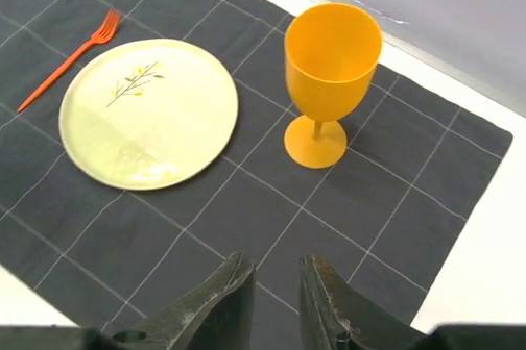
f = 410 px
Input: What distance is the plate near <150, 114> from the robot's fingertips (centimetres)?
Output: 40.0 centimetres
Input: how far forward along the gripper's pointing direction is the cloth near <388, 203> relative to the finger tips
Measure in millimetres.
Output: 224 millimetres
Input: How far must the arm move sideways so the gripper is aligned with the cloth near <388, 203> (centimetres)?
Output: right by 12.2 centimetres
